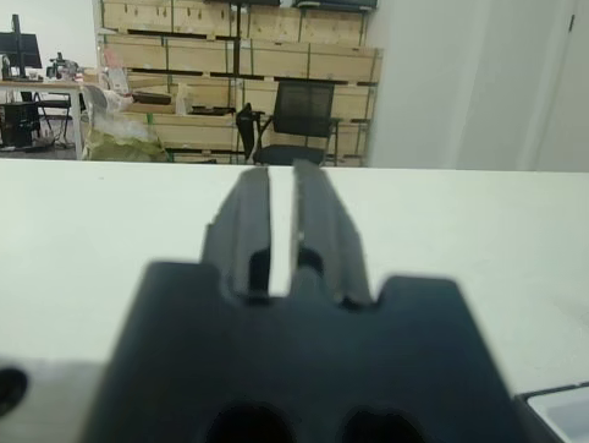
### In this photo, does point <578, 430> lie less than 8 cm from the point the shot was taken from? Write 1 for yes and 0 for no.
0

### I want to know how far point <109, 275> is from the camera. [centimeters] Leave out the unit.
29

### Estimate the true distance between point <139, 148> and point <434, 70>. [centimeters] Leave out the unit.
196

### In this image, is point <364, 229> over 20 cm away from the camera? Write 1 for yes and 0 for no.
1

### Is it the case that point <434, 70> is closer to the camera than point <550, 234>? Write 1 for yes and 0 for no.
0

